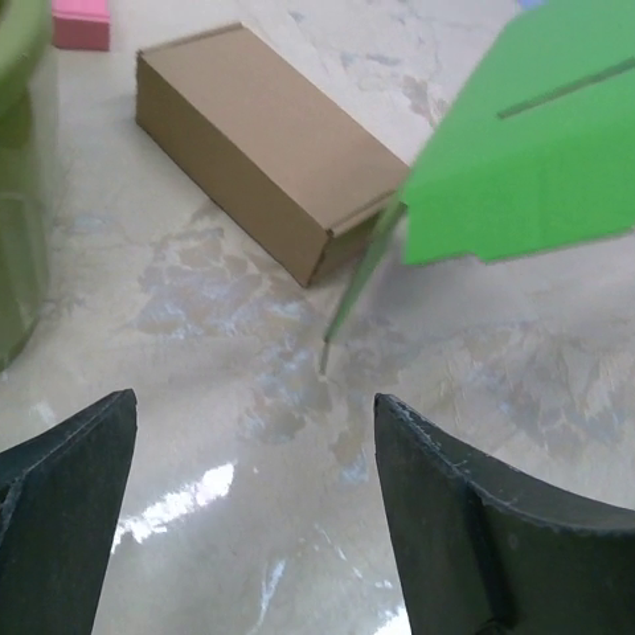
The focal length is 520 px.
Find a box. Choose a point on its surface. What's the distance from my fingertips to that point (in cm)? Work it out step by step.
Where the fingertips would meet: pixel (253, 407), depth ≈ 14.8 cm
Box: pixel (266, 144), depth ≈ 30.7 cm
Forward = object depth - fingertip depth = 30.7 - 14.8 = 15.9 cm
Right of the fingertips ≈ -0.1 cm
Down from the fingertips ≈ -13.0 cm
Total distance = √(forward² + right² + down²) = √(15.9² + (-0.1)² + (-13.0)²) = 20.5 cm
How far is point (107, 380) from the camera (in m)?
0.263
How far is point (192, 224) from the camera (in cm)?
33.0
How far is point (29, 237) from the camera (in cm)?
19.6
